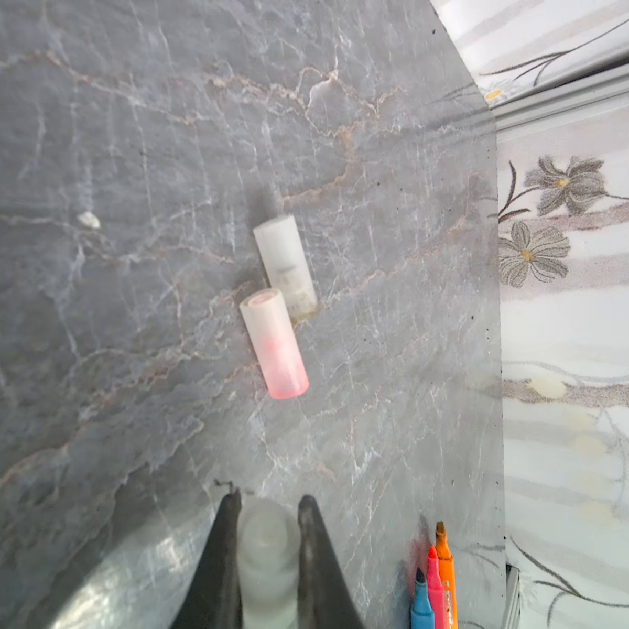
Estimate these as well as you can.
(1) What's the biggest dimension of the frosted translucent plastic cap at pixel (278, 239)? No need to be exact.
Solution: Approx. 0.04 m.
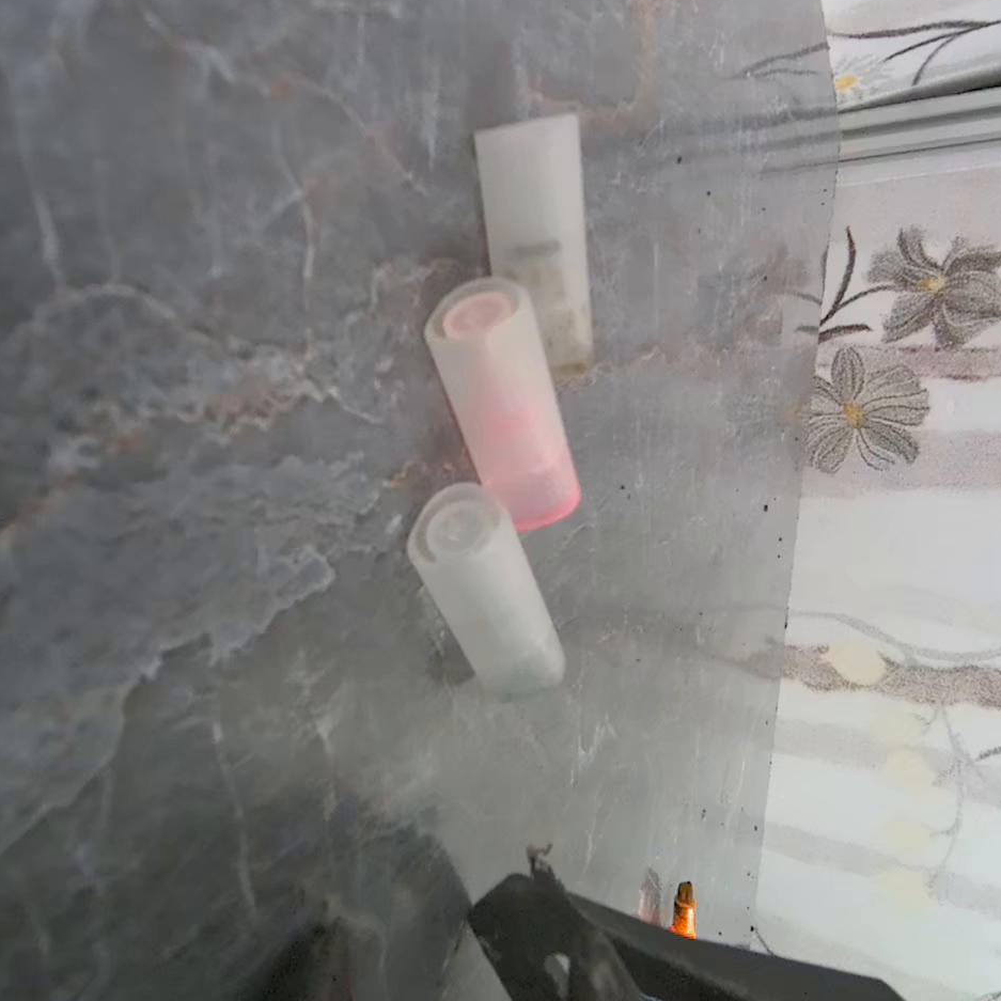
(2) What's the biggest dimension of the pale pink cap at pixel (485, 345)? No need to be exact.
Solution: Approx. 0.04 m.
